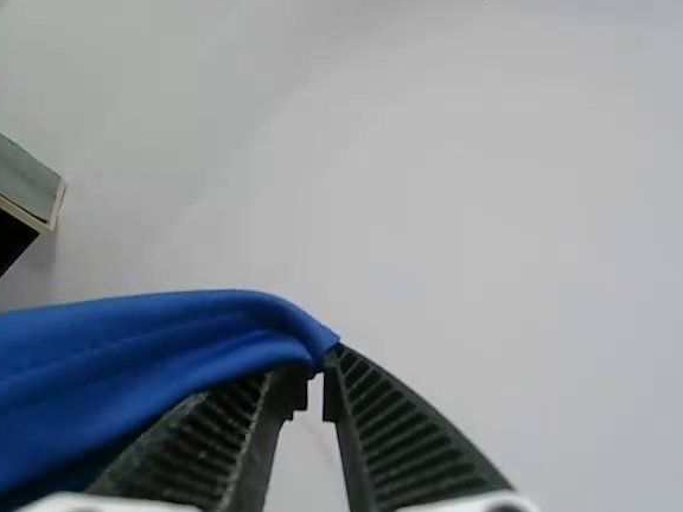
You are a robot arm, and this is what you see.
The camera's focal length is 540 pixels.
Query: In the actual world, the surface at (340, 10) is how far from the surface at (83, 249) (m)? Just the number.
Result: 0.626
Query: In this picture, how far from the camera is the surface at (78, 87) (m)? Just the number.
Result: 1.098
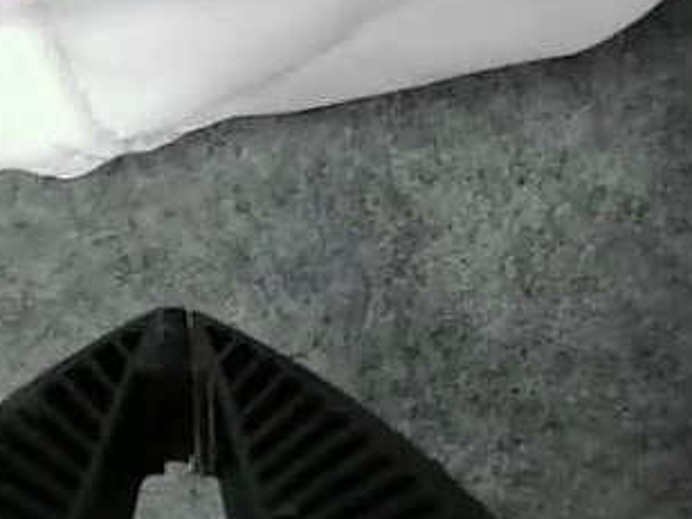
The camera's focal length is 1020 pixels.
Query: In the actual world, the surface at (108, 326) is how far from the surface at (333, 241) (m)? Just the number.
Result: 0.039
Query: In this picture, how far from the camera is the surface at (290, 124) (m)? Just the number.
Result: 0.150
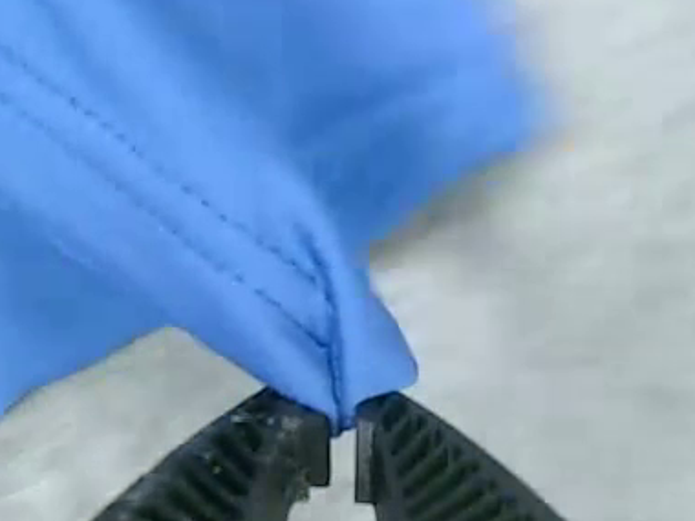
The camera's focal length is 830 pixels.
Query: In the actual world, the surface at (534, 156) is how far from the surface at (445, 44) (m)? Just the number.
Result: 0.044
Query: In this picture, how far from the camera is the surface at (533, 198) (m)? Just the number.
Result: 0.247
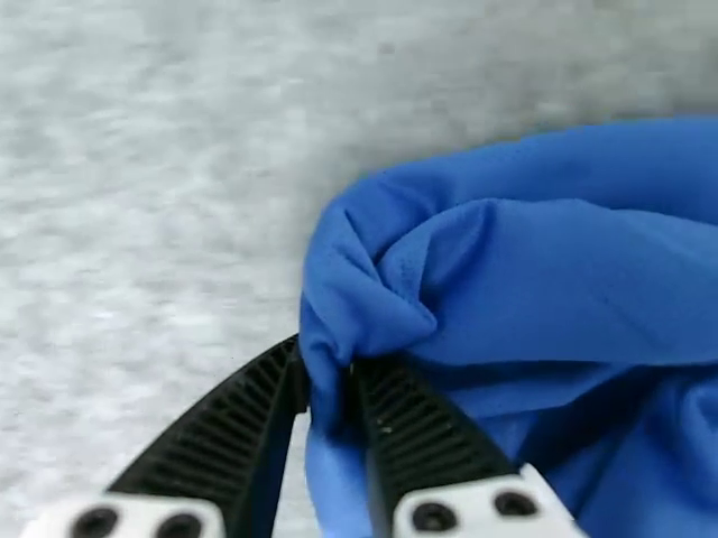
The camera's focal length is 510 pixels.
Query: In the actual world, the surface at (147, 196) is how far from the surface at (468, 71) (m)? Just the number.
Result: 0.078
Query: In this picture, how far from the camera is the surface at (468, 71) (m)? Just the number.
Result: 0.111
